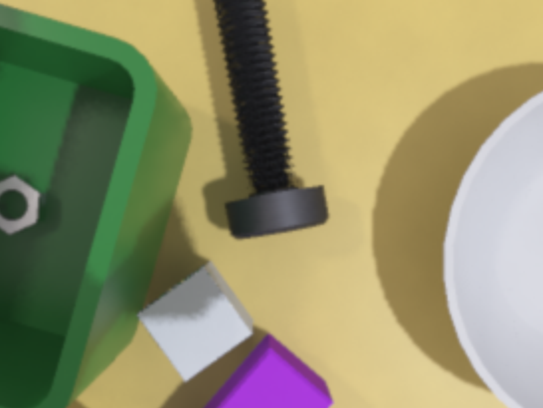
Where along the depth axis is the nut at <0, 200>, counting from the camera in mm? 248 mm.
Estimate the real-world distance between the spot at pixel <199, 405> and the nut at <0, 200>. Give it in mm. 113 mm.
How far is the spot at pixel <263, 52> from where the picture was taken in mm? 233 mm.
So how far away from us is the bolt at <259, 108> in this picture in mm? 231 mm.
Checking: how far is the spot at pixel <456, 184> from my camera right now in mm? 259 mm.
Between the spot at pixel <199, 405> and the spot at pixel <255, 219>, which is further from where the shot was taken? The spot at pixel <199, 405>.
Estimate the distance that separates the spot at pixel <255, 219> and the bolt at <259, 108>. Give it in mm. 41 mm.
